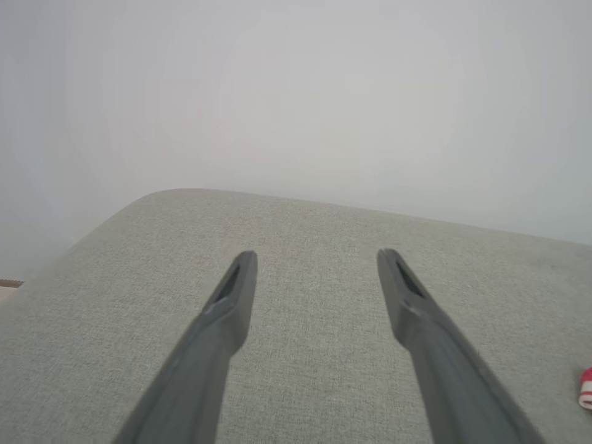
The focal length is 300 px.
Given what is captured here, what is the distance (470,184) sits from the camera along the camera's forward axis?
58.3 cm

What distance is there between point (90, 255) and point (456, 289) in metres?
0.402

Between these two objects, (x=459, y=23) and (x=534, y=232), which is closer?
(x=459, y=23)

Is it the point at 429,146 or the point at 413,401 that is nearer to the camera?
the point at 413,401

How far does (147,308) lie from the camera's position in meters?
0.279

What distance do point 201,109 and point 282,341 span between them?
48.3 centimetres

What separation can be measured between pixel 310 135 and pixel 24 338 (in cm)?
48.4

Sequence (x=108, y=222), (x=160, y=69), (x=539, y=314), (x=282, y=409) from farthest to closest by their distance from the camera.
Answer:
1. (x=160, y=69)
2. (x=108, y=222)
3. (x=539, y=314)
4. (x=282, y=409)

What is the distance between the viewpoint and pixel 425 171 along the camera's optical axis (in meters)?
0.581

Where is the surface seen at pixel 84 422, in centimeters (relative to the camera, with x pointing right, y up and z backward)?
(-13.4, -12.8, -19.8)

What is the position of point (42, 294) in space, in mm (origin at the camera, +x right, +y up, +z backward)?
(-241, -69, -299)

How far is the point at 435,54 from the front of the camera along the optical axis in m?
0.474

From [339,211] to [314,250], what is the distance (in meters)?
0.118

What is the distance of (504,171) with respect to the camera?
56.2 centimetres

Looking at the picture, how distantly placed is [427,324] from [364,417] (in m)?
0.171

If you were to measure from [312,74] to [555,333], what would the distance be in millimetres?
497

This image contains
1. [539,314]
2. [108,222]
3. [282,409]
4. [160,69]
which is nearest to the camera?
[282,409]

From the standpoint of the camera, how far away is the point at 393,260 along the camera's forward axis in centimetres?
9.1

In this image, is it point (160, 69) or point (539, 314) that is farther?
point (160, 69)

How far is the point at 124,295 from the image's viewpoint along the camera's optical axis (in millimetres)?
294

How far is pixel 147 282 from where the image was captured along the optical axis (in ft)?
1.017

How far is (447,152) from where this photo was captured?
0.557 m

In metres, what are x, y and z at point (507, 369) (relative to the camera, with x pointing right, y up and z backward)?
(0.167, -0.118, -0.226)
